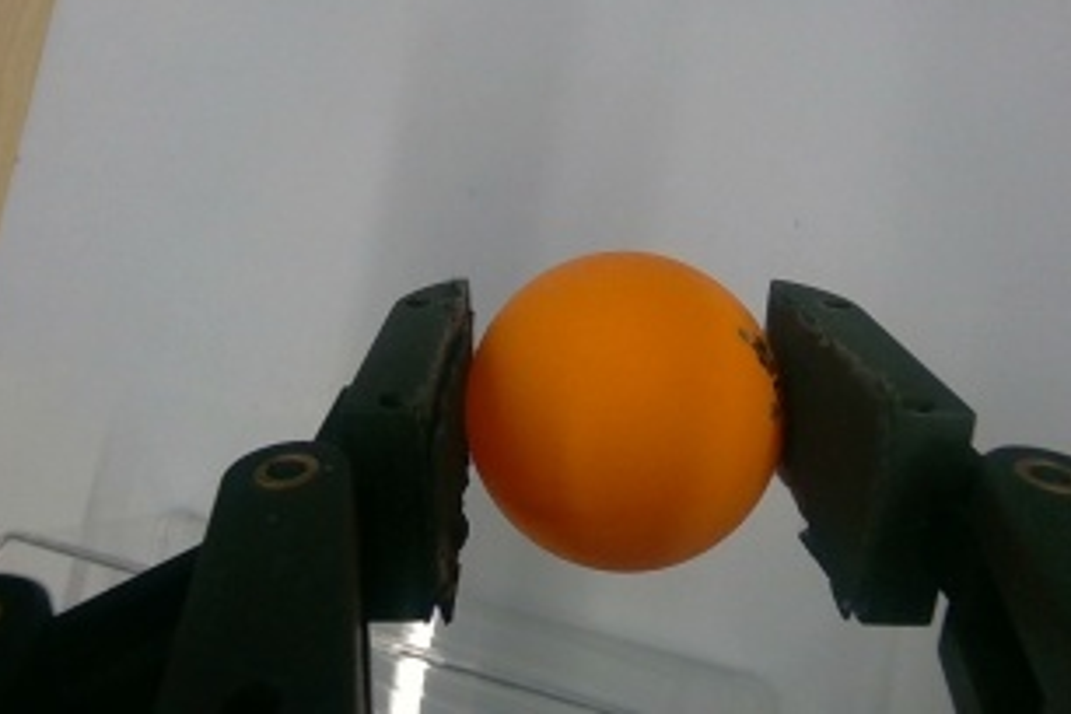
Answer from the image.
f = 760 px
Q: For this image, determine the depth of the orange ball. Roughly is fine. Reply in plain English.
A: I'd estimate 3 in.
Q: In this image, is the orange ball narrower than 0.58 in? True or false?
A: False
